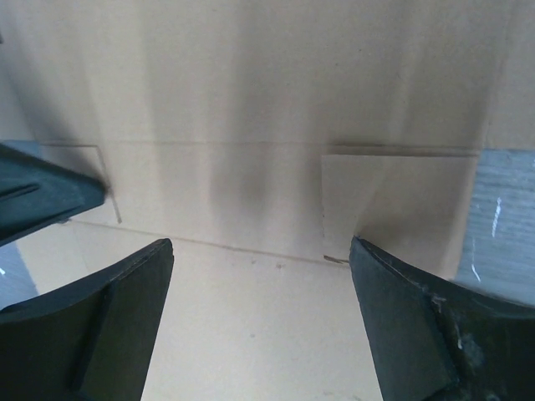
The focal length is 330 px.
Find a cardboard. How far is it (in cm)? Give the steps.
Position in the image: (405, 204)
Edge pixels: (324, 216), (466, 217)
Size in pixels = sqrt((466 - 324)^2 + (217 - 216)^2) = 142 px
Actual size ≈ 5.8 cm
Distance from the camera = focal length * actual size / size in pixels = 330 * 5.8 / 142 = 13.5 cm
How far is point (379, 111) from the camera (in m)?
0.126
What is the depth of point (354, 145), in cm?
13.6
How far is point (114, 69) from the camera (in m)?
0.170
